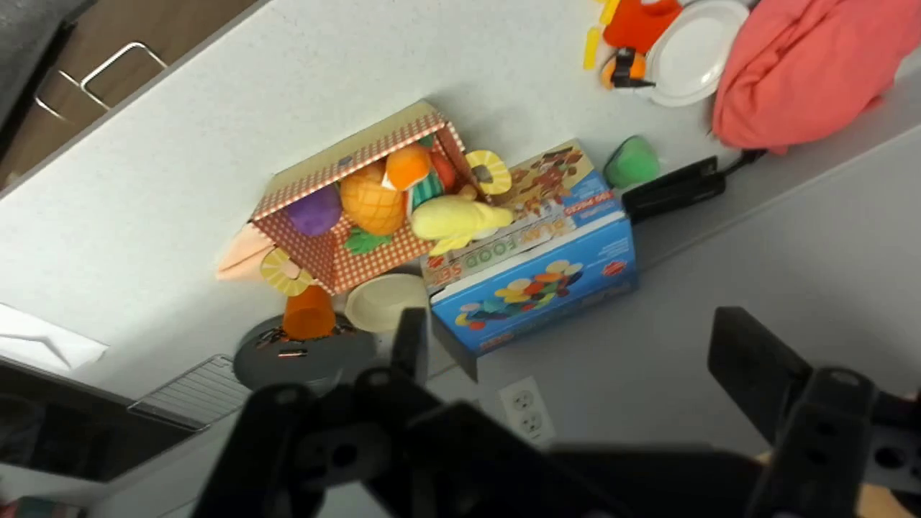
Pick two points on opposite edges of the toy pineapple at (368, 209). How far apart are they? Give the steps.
Real size ≈ 6.4 cm
Edge pixels: (359, 227), (382, 185)
Apparent size = √((382 - 359)² + (227 - 185)²) = 48 px
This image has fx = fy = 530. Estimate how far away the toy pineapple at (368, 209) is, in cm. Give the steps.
Depth = focal length × real size / apparent size = 530 × 6.4 / 48 = 70.7 cm
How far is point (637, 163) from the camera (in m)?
0.802
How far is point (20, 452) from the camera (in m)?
1.012
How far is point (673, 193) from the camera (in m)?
0.869
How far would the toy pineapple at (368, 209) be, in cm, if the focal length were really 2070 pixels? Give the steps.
Depth = focal length × real size / apparent size = 2070 × 6.4 / 48 = 276.0 cm
